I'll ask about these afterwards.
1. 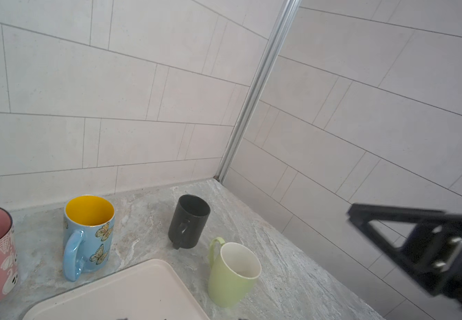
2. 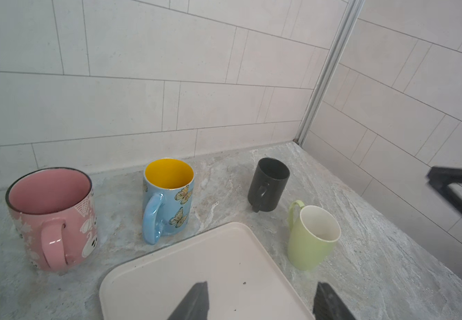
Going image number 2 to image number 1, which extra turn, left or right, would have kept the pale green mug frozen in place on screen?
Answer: left
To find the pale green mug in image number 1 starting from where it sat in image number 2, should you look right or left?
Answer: left
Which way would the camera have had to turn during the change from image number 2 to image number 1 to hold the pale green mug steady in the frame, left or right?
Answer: left
